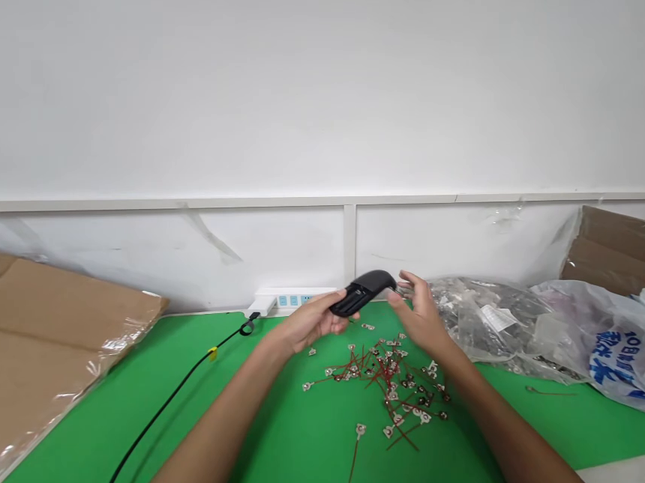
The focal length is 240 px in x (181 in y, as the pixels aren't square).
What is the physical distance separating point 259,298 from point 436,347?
380 millimetres

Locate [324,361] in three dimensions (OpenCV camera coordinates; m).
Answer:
(0.009, 0.277, 0.436)

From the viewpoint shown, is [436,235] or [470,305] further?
[436,235]

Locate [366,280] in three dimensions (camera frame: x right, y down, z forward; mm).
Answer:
(78, 89, 409)

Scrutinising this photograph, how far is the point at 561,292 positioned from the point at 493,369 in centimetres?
32.2

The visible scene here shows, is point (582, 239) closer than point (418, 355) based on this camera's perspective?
No

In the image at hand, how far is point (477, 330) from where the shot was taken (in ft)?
1.329

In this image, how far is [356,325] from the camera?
506mm

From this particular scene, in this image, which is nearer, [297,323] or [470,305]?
[297,323]

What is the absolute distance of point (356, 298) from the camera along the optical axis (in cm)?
40.2

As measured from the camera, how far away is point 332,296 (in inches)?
15.12

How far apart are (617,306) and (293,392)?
1.913 ft

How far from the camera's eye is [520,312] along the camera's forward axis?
0.437 metres

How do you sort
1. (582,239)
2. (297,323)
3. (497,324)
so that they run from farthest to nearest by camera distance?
(582,239) → (497,324) → (297,323)

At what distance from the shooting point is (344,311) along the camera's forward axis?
0.372 m

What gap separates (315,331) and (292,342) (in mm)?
49

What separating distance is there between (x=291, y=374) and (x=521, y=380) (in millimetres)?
375

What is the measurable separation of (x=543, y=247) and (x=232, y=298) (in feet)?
2.699

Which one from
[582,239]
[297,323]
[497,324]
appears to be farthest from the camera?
[582,239]

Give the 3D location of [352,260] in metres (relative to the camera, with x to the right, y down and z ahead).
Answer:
(0.072, 0.057, 0.546)

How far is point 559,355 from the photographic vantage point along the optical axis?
363 millimetres

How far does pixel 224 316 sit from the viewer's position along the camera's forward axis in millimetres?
577

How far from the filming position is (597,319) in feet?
1.281
